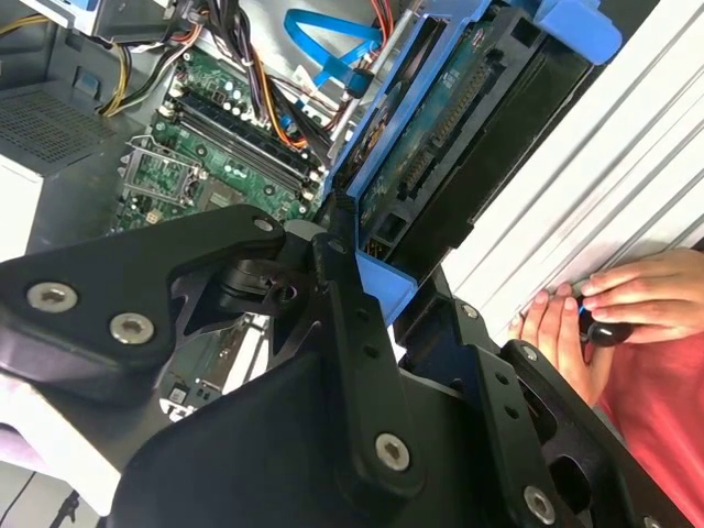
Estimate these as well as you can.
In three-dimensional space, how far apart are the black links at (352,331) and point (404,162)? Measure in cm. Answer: roughly 5.7 centimetres
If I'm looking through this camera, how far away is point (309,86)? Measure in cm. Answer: roughly 34.9 centimetres
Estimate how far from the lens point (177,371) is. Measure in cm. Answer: roughly 41.2 centimetres
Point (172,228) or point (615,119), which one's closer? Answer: point (172,228)
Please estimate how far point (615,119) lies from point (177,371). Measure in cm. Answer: roughly 47.7 centimetres
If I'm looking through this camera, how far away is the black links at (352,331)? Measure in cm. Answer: roughly 8.6 centimetres
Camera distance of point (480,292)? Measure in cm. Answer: roughly 50.9 centimetres
